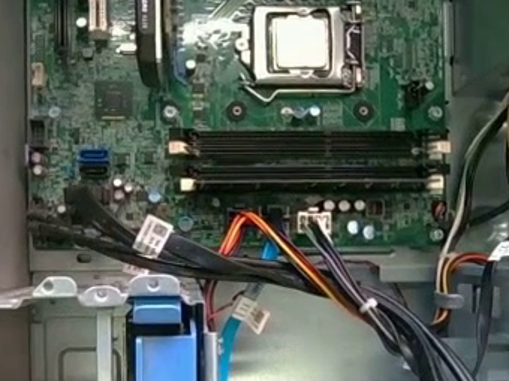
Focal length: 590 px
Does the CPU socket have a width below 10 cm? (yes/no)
yes

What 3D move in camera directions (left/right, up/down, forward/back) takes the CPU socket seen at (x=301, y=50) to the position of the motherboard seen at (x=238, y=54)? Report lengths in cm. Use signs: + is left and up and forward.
+3.6, -0.2, +0.2

